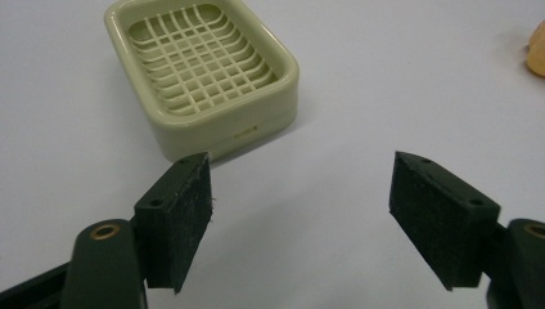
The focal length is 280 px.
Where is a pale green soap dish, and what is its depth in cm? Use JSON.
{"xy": [212, 71], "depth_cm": 17.0}
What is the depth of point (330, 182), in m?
0.151
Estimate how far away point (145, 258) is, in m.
0.069
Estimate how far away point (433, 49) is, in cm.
21.7
